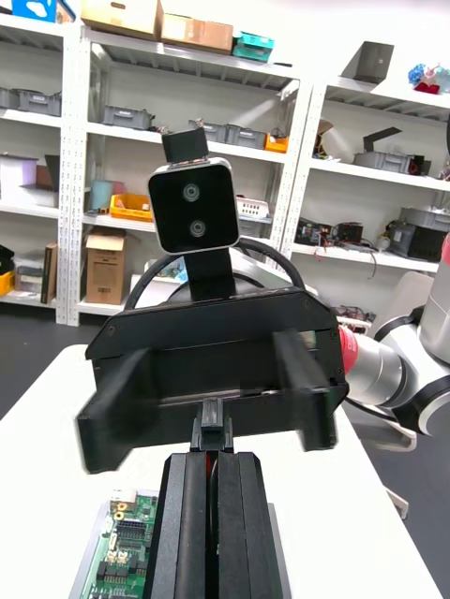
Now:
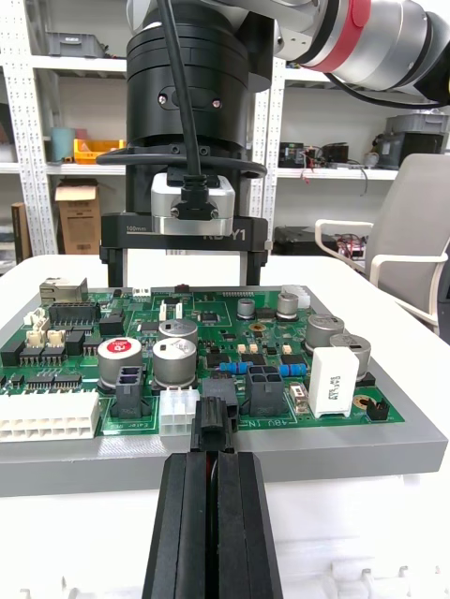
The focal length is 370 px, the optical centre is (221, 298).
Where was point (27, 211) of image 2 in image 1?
[59, 253]
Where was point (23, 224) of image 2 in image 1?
[53, 263]
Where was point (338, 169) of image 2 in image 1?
[350, 251]
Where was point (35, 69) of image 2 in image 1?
[88, 133]
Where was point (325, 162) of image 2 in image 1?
[339, 241]
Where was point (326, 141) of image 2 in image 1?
[343, 220]
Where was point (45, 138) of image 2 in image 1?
[86, 190]
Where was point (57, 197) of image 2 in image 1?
[88, 245]
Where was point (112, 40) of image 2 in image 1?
[159, 110]
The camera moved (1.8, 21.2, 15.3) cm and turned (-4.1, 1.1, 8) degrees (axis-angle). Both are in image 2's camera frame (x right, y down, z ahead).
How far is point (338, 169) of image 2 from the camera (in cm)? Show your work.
Same point in image 1: (350, 251)
Lens distortion: small
Without the rotation = (350, 251) rotated by (4.1, -1.1, -8) degrees = (334, 207)
Parallax in y = 207 - 169 = 38 px
Pixels from centre = 207 - 298 = -91 px
Depth = (focal length * move down - pixels from centre * move ahead) / parallax = (370 * 21.2 - (-91) * 15.3) / 38 = (7844 - (-1392.3)) / 38 = 9236.3 / 38 = 243.1 cm
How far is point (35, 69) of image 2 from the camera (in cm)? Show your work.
Same point in image 1: (88, 133)
Lens distortion: small
Without the rotation = (88, 133) rotated by (4.1, -1.1, -8) degrees = (51, 121)
Parallax in y = 121 - 69 = 52 px
Pixels from centre = 121 - 298 = -177 px
Depth = (focal length * move down - pixels from centre * move ahead) / parallax = (370 * 21.2 - (-177) * 15.3) / 52 = (7844 - (-2708.1)) / 52 = 10552.1 / 52 = 202.9 cm
